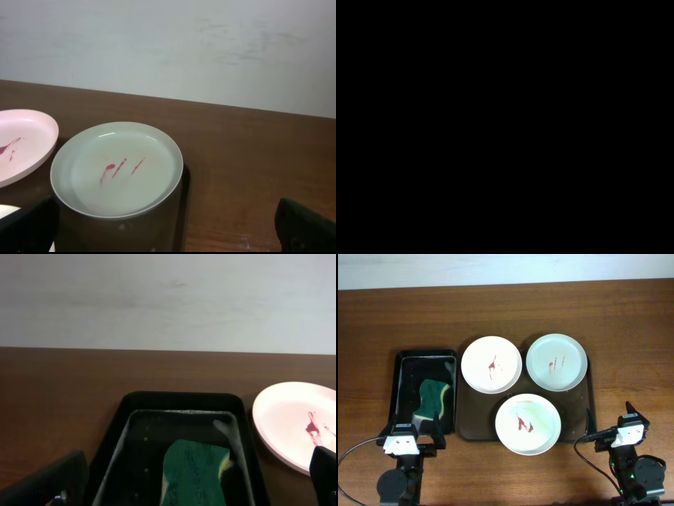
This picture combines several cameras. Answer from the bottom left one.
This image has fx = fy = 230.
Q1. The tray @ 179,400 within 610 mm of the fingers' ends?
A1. yes

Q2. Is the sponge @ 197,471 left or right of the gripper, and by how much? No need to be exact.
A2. 4 mm left

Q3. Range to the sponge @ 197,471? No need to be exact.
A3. 261 mm

